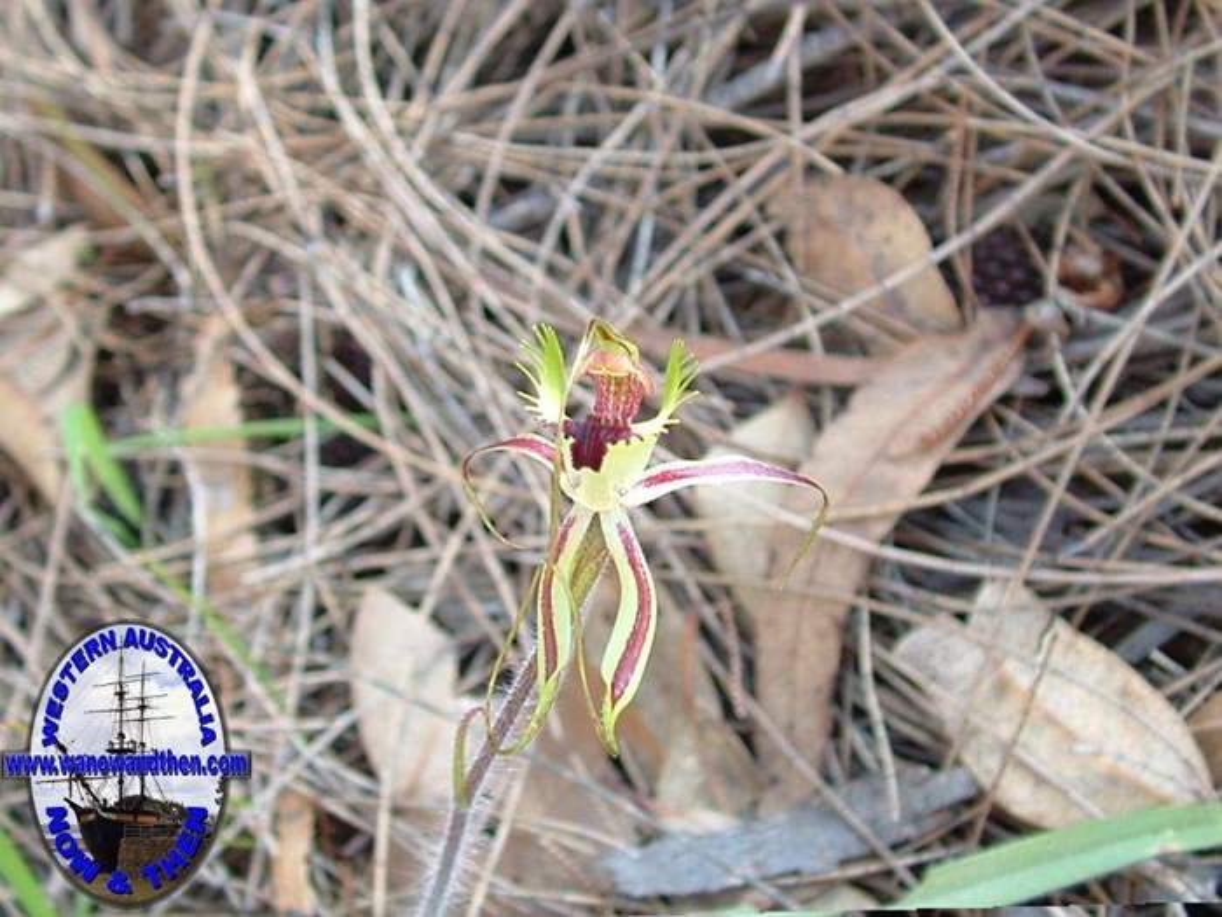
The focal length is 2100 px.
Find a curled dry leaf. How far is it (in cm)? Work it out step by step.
Location: (866, 510)
Endpoints: (772, 804), (985, 311)
Size in pixels = √((985 − 772)² + (804 − 311)²) = 537 px
Real size ≈ 10.4 cm
Distance = focal length × real size / size in pixels = 2100 × 10.4 / 537 = 40.7 cm
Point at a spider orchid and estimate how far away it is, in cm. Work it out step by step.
Location: (606, 498)
Endpoints: (603, 743), (617, 334)
Size in pixels = √((617 − 603)² + (743 − 334)²) = 409 px
Real size ≈ 5.7 cm
Distance = focal length × real size / size in pixels = 2100 × 5.7 / 409 = 29.3 cm
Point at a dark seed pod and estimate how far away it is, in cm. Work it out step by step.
Location: (1004, 269)
Endpoints: (990, 233), (1018, 304)
Size in pixels = √((1018 − 990)² + (304 − 233)²) = 76 px
Real size ≈ 1.6 cm
Distance = focal length × real size / size in pixels = 2100 × 1.6 / 76 = 44.2 cm
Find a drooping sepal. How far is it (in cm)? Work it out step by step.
Location: (625, 624)
Endpoints: (617, 755), (627, 516)
Size in pixels = √((627 − 617)² + (755 − 516)²) = 239 px
Real size ≈ 3.3 cm
Distance = focal length × real size / size in pixels = 2100 × 3.3 / 239 = 29.0 cm
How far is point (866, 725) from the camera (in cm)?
39.7
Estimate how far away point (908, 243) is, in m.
0.43
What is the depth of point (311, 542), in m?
0.44
